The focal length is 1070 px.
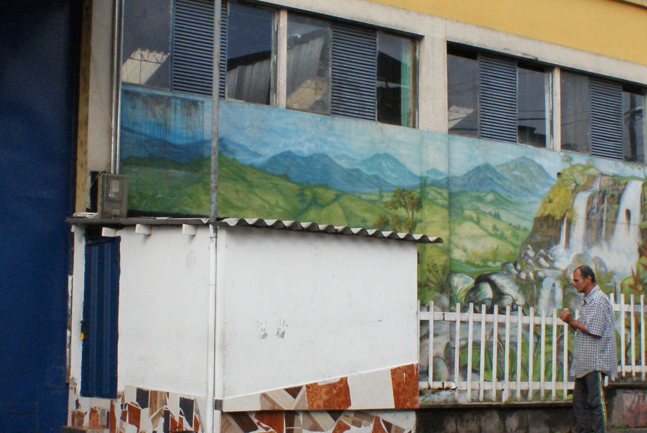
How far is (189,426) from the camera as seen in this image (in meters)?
8.92

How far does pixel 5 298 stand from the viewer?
413 inches

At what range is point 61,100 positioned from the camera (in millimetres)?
10945

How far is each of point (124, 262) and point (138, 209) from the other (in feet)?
3.16

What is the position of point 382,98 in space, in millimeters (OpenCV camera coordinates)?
(736, -1472, 13379)

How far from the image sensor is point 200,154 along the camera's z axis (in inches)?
451

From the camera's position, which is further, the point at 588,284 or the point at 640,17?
the point at 640,17

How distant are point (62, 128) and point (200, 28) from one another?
1928 millimetres

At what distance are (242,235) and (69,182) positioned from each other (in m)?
2.82

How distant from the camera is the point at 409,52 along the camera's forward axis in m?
13.7

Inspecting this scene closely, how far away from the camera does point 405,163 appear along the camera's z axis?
13.4 meters

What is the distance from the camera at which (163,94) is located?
37.1 feet

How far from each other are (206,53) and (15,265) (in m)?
3.11

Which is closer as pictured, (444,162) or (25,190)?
(25,190)

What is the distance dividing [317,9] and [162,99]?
2.41m

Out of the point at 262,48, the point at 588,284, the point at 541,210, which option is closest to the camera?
the point at 588,284

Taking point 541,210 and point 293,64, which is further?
point 541,210

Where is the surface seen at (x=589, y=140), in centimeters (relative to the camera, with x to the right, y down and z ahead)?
(387, -111, 1566)

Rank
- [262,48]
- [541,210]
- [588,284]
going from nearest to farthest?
[588,284]
[262,48]
[541,210]

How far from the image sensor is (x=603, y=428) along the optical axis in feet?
30.1

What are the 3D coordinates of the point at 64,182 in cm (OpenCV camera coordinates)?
(-264, -34, 1091)

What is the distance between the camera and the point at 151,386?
9506mm

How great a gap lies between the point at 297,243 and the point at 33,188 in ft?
10.1
